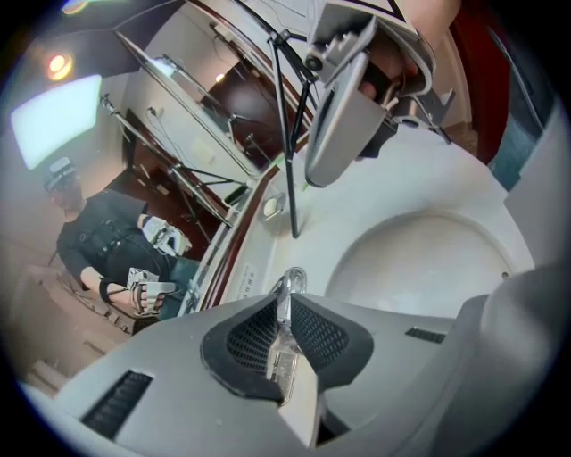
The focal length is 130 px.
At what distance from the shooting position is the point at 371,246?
0.744ft

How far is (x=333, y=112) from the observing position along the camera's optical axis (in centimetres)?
6.4

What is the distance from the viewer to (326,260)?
0.884 ft

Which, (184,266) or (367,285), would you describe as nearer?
(367,285)

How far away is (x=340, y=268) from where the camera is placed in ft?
0.792

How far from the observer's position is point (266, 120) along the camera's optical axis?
23.06 inches

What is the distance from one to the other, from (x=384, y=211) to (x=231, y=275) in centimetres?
35.1

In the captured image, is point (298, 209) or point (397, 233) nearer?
point (397, 233)

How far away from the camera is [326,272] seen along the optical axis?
0.252 m

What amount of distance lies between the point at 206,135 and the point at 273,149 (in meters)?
0.411

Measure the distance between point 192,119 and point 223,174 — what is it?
1.297 ft

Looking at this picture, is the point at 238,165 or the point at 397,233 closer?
the point at 397,233

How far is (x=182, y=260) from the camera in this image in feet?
2.197

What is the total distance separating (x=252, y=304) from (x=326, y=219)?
0.969ft

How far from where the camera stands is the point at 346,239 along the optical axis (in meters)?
0.270

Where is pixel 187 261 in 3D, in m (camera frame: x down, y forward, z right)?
(0.210, 0.697, -0.579)

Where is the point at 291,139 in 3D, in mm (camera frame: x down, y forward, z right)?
(-190, 265, 16)
